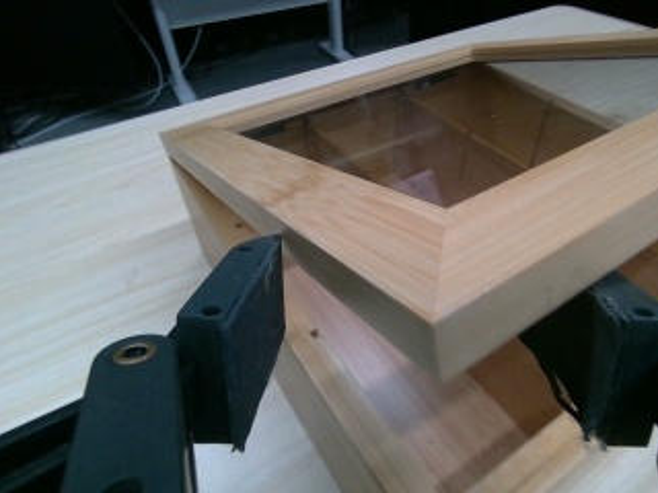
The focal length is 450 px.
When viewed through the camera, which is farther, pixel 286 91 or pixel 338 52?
pixel 338 52

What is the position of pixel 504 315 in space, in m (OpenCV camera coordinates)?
(0.028, 0.011, 0.070)

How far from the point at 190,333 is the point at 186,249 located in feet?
0.81

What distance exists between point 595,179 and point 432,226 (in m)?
0.04

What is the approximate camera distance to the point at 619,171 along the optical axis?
8.7 centimetres

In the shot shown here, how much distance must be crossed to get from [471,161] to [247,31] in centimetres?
250.6

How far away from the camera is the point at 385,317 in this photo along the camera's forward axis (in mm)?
76

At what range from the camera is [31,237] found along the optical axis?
331 mm

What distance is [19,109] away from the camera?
1998 mm

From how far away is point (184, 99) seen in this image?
1881 mm

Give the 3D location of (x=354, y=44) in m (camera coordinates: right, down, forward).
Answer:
(0.144, -1.108, 2.432)

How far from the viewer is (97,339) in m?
0.26

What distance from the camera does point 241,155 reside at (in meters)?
0.19

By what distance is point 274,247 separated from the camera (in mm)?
95

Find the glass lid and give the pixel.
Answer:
(467, 194)

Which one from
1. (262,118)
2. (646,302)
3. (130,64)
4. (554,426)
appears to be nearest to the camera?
(646,302)

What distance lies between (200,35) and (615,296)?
8.445 feet

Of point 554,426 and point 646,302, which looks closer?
point 646,302
